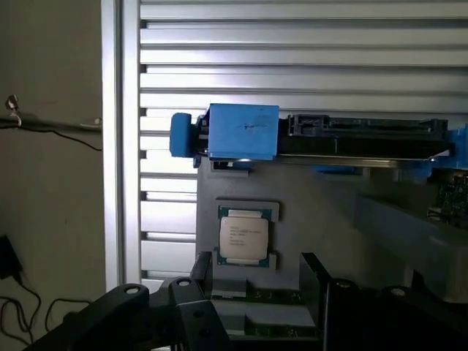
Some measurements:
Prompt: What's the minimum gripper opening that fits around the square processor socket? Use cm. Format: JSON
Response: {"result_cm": 4.2}

